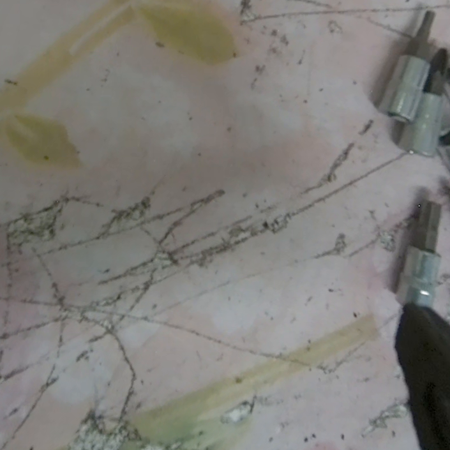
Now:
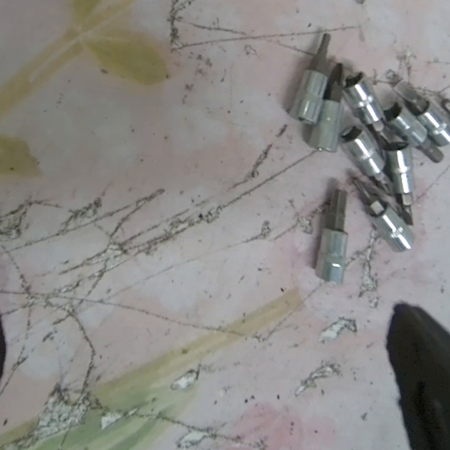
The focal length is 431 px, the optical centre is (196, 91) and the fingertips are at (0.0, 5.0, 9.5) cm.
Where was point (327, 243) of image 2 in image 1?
[413, 265]
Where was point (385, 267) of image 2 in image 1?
out of view
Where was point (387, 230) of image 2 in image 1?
out of view
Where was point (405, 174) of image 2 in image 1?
out of view
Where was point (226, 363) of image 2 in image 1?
[285, 396]
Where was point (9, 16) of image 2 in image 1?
out of view
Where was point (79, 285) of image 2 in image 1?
[120, 298]
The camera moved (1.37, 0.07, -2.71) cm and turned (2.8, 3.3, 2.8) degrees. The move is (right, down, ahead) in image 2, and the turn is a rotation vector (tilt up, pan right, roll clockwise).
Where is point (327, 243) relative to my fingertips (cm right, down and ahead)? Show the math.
Same point in image 1: (413, 265)
Lens distortion: small
Without the rotation = (413, 265) rotated by (-2.8, -3.3, -2.8) degrees = (395, 275)
Shift in x = 395 − 327 = 68 px
Pixels from centre = 395 − 196 = 199 px
Depth = (focal length × move right − pixels from centre × move ahead) / shift = (431 × 1.37 − 199 × (-2.71)) / 68 = (590.47 − (-539.29)) / 68 = 1129.76 / 68 = 16.6 cm
Right of the camera ≈ 5.1 cm
Down from the camera ≈ 5.5 cm
From the fingertips = (right, down, depth) − fingertips = (5.1, 5.5, 16.6) − (0.0, 5.0, 9.5) = (5.1, 0.5, 7.1) cm
Between the fingers? no
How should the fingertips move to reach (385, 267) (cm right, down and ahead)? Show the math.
Same point in image 1: out of view, so can't triangulate
Depth ≈ 18.3 cm
Right of the camera ≈ 8.0 cm
Down from the camera ≈ 7.0 cm
From the fingertips = (right, down, depth) − fingertips = (8.0, 7.0, 18.3) − (0.0, 5.0, 9.5) = (8.0, 2.0, 8.8) cm
Between the fingers? no
